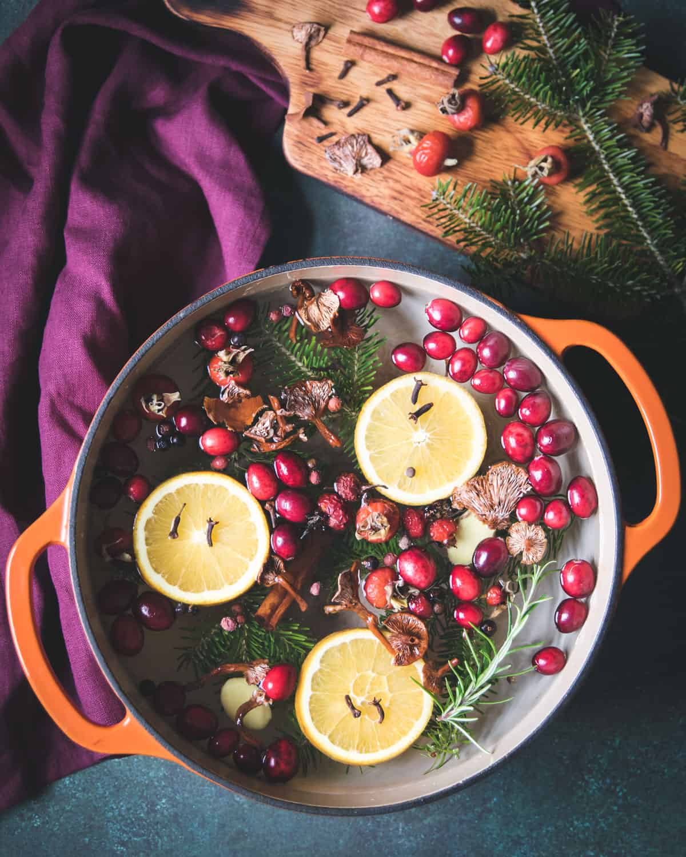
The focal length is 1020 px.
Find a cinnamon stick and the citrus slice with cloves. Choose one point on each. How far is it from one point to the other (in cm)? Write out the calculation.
Cinnamon stick: pixel (399, 59), depth ≈ 55.5 cm
Citrus slice with cloves: pixel (363, 693), depth ≈ 53.4 cm
Difference across the image ≈ 33.9 cm
Depth difference = 55.5 − 53.4 = 2.1 cm
Total distance = √(difference across the image² + depth difference²) = √(33.9² + 2.1²) = 34.0 cm
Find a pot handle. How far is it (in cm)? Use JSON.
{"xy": [39, 657], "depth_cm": 51.1}
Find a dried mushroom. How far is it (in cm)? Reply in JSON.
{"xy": [493, 493], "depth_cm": 53.3}
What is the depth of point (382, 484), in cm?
53.7
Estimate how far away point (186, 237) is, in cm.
60.5
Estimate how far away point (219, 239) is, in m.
0.61
